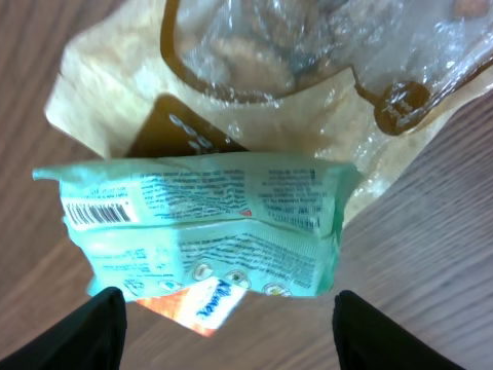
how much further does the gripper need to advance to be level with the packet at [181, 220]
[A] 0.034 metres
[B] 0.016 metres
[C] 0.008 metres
A
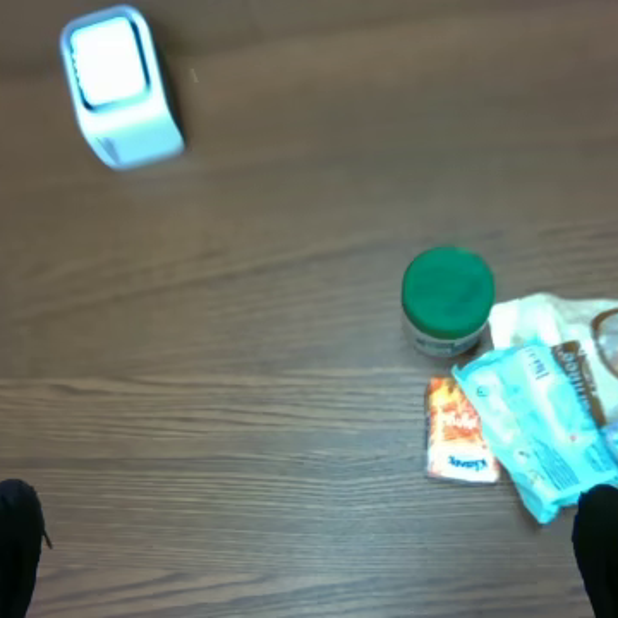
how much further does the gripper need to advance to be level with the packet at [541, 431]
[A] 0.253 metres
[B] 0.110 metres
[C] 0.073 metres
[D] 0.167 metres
A
